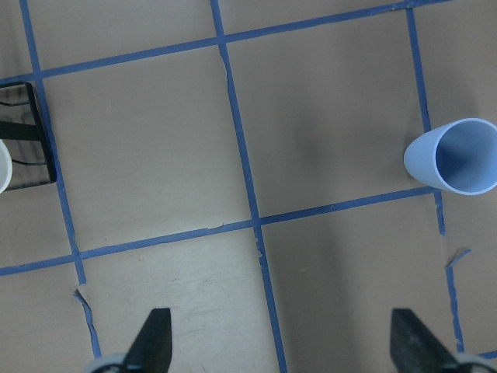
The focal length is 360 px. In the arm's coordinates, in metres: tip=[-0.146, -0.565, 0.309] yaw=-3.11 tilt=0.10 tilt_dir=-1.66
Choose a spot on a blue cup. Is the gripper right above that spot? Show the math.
Blue cup: pixel (453, 158)
Going straight down, the gripper lands at: (259, 229)
Gap right in the picture ~ 0.250 m
Gap up in the picture ~ 0.087 m
Picture right, in the arm's axes = (cos(yaw), sin(yaw)) = (cos(-3.11), sin(-3.11)) = (-1.000, -0.032)
Picture up, in the arm's axes = (-sin(yaw), cos(yaw)) = (0.032, -1.000)
Move = gap right * picture right + gap up * picture up = 0.250 * (-1.000, -0.032) + 0.087 * (0.032, -1.000) = (-0.247, -0.095) m
Goal = tip + move = (-0.146, -0.565) + (-0.247, -0.095) = (-0.393, -0.660) m
Distance to move = sqrt((-0.247)**2 + (-0.095)**2) = 0.265 m
Lined up (within 0.02 m)? 0.265 >= 0.02, so no
